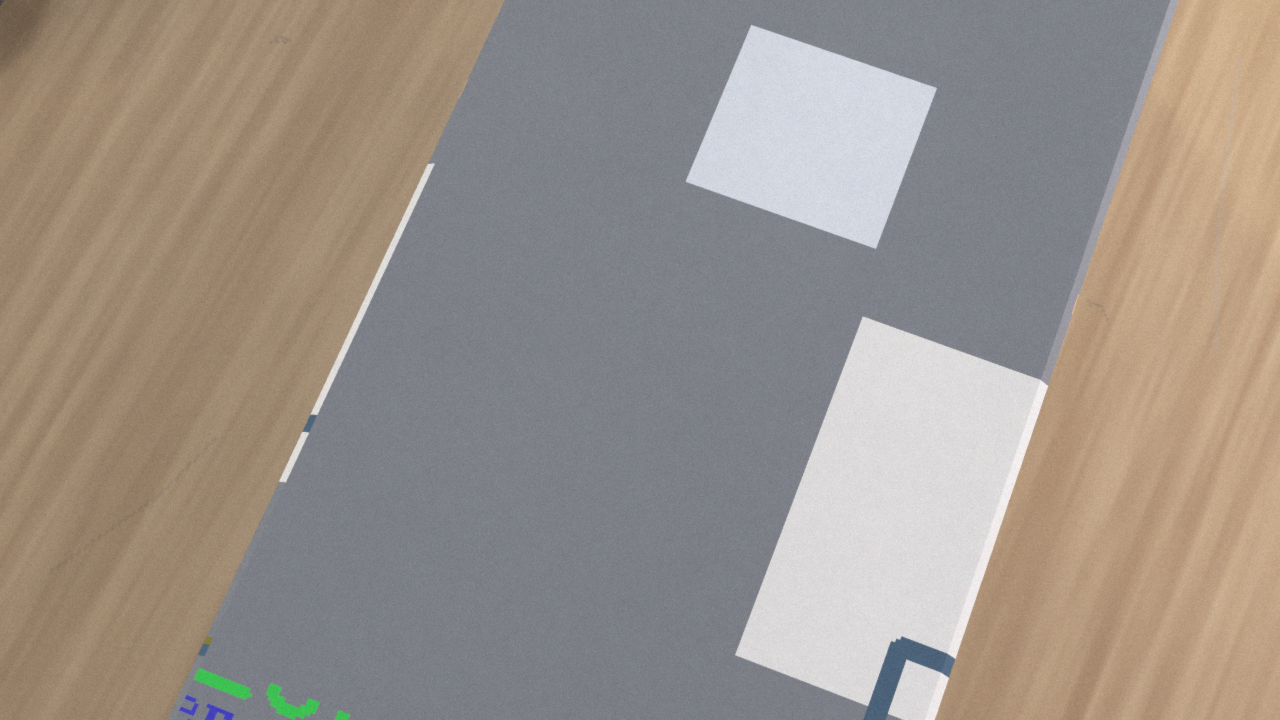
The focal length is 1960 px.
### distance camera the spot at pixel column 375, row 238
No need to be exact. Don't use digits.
four hundred twenty-five millimetres

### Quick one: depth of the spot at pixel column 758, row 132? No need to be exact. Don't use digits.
one hundred seventy-seven millimetres

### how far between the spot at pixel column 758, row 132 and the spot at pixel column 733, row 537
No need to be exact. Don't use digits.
thirty-eight millimetres

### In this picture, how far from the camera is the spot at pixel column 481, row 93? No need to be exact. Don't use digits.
one hundred seventy-nine millimetres

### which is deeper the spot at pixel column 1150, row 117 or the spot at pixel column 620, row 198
the spot at pixel column 1150, row 117

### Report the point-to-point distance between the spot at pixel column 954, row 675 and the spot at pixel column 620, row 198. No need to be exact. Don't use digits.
two hundred forty millimetres

